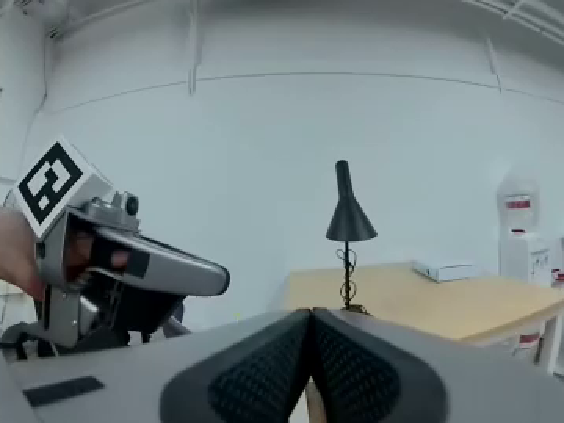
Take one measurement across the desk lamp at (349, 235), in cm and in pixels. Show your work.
Actual size ~ 12.0 cm
Edge pixels: (328, 233), (371, 238)
Size in the image = sqrt((371 - 328)**2 + (238 - 233)**2) = 43 px
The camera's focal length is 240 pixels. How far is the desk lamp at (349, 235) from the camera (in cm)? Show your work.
Distance from the camera = focal length * actual size / size in the image = 240 * 12.0 / 43 = 67.0 cm
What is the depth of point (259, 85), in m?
1.60
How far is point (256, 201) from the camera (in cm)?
151.6
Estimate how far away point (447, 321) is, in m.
0.61
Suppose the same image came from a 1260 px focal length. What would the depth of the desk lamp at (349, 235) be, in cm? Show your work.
Distance from the camera = focal length * actual size / size in the image = 1260 * 12.0 / 43 = 351.6 cm
